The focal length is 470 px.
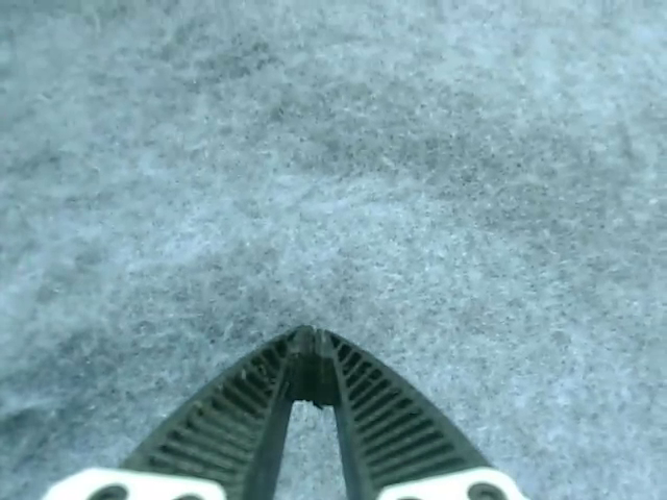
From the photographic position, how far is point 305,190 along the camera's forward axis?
16.2 centimetres

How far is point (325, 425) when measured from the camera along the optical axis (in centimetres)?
14.1

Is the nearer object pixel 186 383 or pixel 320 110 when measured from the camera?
pixel 186 383

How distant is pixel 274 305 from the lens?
0.15 m

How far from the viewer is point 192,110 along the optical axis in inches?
6.64

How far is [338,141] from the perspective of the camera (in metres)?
0.17

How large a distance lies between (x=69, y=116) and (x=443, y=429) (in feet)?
0.52

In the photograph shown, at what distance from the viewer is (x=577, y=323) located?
0.16 meters

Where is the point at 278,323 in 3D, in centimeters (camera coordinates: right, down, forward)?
(-2.1, 2.3, 14.7)

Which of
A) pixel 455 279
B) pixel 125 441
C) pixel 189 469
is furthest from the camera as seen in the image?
pixel 455 279

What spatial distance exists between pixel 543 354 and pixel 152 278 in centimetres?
12.8

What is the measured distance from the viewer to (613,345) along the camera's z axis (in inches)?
6.23

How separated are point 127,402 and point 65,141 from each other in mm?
91

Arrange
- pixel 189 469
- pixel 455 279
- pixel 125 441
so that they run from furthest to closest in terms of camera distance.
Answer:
pixel 455 279
pixel 125 441
pixel 189 469

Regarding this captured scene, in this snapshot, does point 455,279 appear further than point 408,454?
Yes

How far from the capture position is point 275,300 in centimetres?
14.9

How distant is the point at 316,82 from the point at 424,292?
0.09 metres

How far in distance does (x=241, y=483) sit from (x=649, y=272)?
15.3 centimetres

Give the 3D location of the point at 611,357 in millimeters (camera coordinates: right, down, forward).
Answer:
(88, 36, 157)

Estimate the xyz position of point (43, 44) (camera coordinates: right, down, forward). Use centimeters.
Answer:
(-11.0, -7.5, 17.0)

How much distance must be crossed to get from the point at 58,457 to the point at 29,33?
14.7 centimetres

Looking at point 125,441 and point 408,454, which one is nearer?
point 408,454

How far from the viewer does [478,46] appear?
0.18 metres
